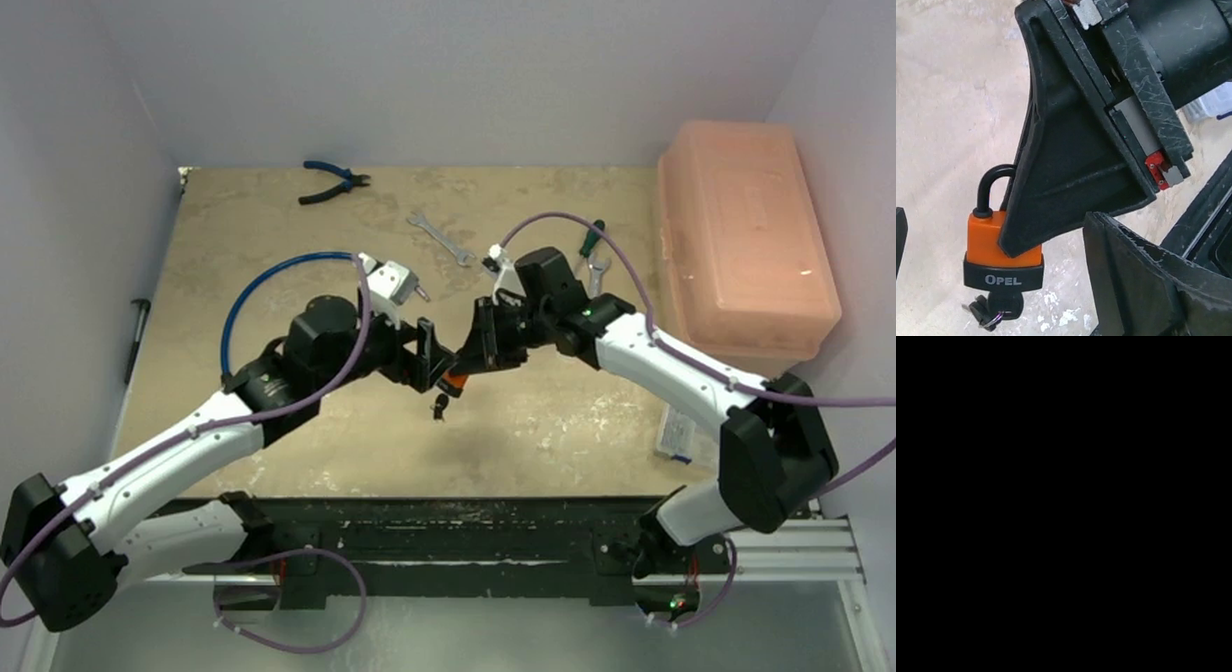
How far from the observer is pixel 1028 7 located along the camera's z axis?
0.130m

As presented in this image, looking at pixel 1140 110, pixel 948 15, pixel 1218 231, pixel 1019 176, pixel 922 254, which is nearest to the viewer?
pixel 1140 110

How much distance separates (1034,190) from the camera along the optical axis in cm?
17.3

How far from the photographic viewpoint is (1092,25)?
13.6cm

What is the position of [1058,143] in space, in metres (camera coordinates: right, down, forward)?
(-0.003, -0.011, 0.162)

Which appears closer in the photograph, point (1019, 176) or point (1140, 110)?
point (1140, 110)

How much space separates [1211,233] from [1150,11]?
1.204 feet

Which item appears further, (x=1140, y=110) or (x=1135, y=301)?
(x=1140, y=110)

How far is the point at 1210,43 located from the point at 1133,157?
0.053m

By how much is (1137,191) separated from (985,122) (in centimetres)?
22.6

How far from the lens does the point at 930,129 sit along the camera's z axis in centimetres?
33.0

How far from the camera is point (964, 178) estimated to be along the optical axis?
13.18 inches

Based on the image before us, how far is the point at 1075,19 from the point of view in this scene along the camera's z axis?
137 millimetres

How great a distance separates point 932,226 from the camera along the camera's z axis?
0.309 m

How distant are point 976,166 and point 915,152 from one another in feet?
0.192

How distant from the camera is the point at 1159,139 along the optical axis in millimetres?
152

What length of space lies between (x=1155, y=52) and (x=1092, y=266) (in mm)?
85

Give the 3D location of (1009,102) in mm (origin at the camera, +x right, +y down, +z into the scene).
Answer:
(-59, -69, 379)

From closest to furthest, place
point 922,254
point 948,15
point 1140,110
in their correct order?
1. point 1140,110
2. point 922,254
3. point 948,15

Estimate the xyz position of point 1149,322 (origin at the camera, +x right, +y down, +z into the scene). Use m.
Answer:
(0.019, 0.035, 0.085)

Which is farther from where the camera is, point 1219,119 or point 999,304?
point 1219,119

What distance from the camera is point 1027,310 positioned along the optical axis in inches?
13.05

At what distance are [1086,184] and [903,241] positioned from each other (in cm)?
8.5
